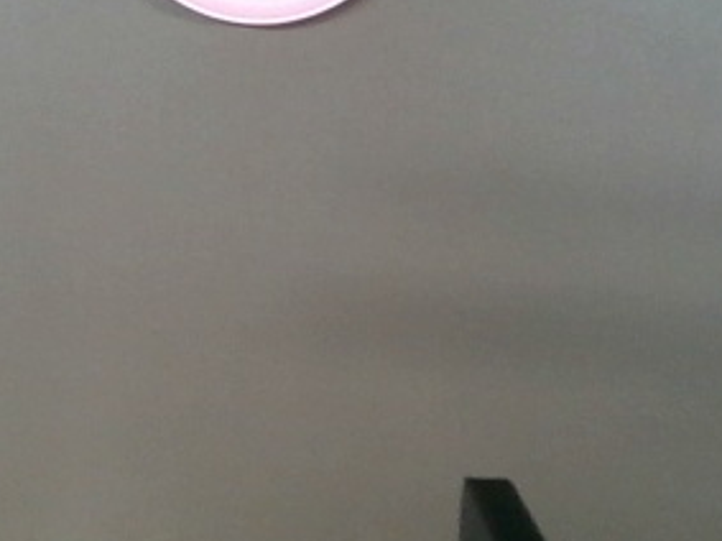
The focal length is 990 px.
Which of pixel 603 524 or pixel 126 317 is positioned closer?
pixel 126 317

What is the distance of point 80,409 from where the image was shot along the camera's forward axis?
66.3cm

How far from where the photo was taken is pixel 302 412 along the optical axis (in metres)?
0.68

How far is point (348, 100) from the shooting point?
25.12 inches

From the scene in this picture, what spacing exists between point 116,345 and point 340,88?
22.7 centimetres

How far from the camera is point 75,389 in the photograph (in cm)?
65.9

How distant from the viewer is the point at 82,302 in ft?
2.12

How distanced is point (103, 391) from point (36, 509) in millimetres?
97

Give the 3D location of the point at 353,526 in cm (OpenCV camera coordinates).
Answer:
(-0.8, 17.5, 70.8)

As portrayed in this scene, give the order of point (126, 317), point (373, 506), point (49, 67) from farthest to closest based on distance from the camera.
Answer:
1. point (373, 506)
2. point (126, 317)
3. point (49, 67)

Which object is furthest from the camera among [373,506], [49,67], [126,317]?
[373,506]

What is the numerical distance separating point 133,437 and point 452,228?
0.842 feet

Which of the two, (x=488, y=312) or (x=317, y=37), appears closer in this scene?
(x=317, y=37)

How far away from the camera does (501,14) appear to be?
2.093ft

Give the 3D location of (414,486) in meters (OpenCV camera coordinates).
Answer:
(0.034, 0.146, 0.707)

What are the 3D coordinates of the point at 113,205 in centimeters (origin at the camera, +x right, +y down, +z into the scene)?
(-16.3, -4.2, 63.4)

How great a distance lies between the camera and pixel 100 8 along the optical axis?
1.978 feet

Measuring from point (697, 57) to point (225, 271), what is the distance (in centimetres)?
33.8

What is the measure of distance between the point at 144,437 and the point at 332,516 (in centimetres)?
14.1

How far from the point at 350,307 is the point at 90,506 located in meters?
0.23

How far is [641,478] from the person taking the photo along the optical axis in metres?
0.73

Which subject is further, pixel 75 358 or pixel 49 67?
pixel 75 358

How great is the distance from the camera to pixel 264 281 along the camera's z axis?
2.163 ft
